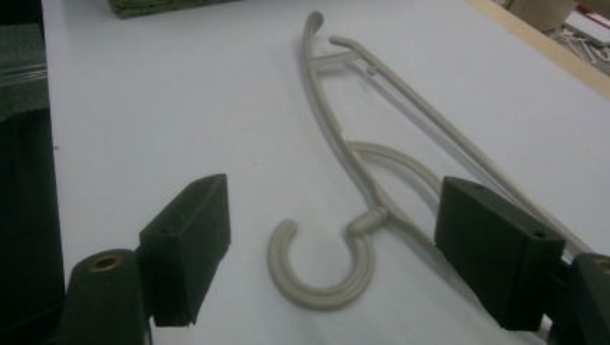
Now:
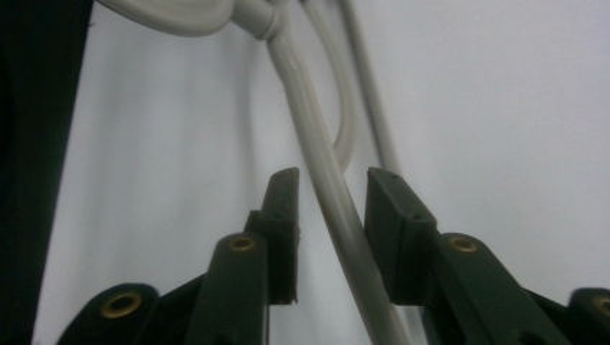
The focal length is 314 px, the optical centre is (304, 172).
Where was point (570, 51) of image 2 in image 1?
[451, 82]
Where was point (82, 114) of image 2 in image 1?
[69, 233]
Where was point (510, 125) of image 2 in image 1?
[436, 144]
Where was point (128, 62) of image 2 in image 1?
[103, 173]
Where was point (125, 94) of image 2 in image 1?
[110, 202]
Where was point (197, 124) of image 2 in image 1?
hidden
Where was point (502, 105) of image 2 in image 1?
[425, 131]
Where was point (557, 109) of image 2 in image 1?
[462, 124]
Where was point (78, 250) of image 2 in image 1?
out of view
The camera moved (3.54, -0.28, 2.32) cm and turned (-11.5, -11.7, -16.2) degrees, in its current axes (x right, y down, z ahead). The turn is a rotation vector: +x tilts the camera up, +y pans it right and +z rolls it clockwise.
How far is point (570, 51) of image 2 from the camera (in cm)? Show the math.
Same point in image 1: (451, 82)
Lens distortion: small
Corrected for the turn = (451, 82) rotated by (11.5, 11.7, 16.2) degrees = (589, 57)
Shift in x = 589 − 570 = 19 px
Pixels from centre = 589 − 304 = 285 px
Depth = (focal length × move right − pixels from centre × move ahead) / shift = (314 × 3.54 − 285 × 2.32) / 19 = (1111.56 − 661.2) / 19 = 450.36 / 19 = 23.7 cm
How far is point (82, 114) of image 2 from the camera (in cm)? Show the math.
Same point in image 1: (69, 233)
Lens distortion: small
Corrected for the turn = (69, 233) rotated by (11.5, 11.7, 16.2) degrees = (158, 115)
Shift in x = 158 − 82 = 76 px
Pixels from centre = 158 − 304 = -146 px
Depth = (focal length × move right − pixels from centre × move ahead) / shift = (314 × 3.54 − (-146) × 2.32) / 76 = (1111.56 − (-338.72)) / 76 = 1450.28 / 76 = 19.1 cm
